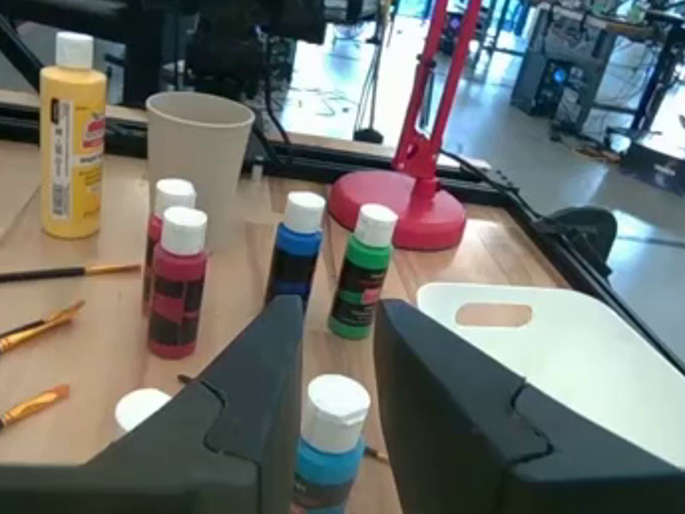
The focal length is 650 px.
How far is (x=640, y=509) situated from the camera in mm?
45

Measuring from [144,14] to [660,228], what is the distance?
310.8 cm

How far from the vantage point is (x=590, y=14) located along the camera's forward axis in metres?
4.898

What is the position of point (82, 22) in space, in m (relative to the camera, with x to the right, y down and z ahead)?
(-0.487, -0.438, 1.167)

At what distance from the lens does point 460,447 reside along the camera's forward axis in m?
0.073

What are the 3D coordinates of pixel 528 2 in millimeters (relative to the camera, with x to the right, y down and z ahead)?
(1432, -1971, 5133)

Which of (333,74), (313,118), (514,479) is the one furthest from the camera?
(333,74)

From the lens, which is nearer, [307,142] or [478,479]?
[478,479]

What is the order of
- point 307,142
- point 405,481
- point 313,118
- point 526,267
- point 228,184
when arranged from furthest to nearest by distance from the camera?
point 313,118 → point 307,142 → point 526,267 → point 228,184 → point 405,481

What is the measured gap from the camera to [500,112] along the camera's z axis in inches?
202.35

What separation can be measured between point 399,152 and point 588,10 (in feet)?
16.000

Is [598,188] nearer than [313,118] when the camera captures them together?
No

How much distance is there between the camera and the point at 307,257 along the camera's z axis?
0.459 metres

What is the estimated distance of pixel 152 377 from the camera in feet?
1.312

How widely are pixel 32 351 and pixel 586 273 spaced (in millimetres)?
502

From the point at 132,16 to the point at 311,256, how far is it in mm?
907

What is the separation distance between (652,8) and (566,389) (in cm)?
479.0

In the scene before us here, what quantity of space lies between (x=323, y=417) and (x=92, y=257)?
31.9cm

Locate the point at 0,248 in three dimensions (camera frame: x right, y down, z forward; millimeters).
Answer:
(-271, -7, 490)

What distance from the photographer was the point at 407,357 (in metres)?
0.089

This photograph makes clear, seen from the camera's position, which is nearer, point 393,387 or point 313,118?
point 393,387

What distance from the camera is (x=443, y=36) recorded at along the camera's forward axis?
63.1 centimetres

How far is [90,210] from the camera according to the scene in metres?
0.524
